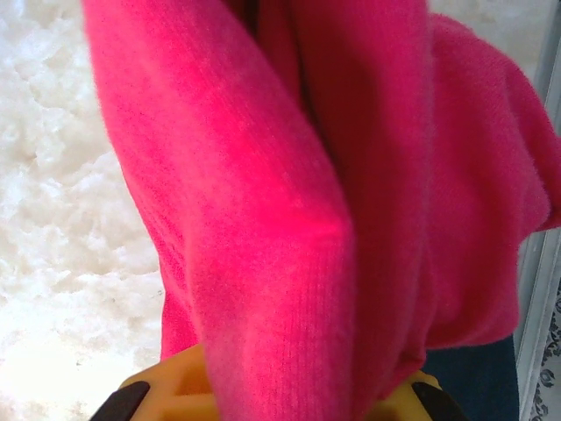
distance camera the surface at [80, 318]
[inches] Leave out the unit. 10.8
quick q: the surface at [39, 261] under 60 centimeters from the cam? Yes
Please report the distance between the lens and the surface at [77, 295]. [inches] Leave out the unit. 10.9
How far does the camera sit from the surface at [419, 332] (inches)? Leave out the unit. 2.8
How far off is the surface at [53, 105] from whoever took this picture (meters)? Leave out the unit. 0.295
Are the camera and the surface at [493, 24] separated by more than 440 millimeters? No
